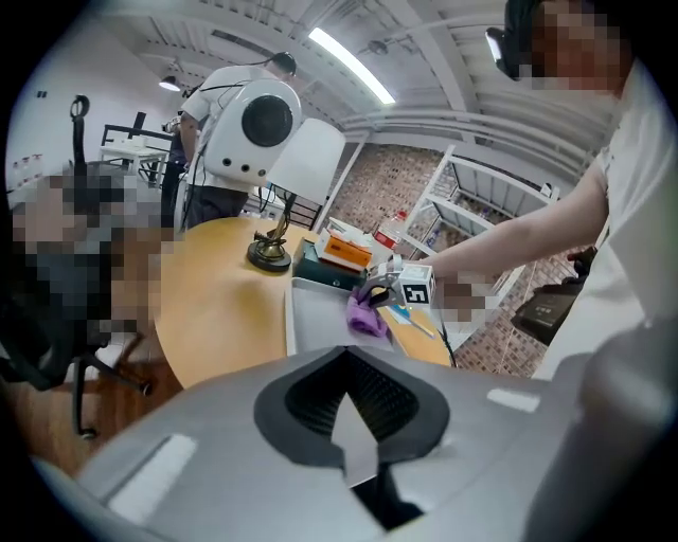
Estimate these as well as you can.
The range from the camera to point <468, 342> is 124.5 cm.
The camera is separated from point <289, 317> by 27.3 cm.
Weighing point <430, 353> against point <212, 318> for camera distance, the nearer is point <212, 318>.
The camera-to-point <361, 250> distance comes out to 47.3 cm.
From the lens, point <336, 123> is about 294.1 cm away.
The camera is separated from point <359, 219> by 253.5 cm.
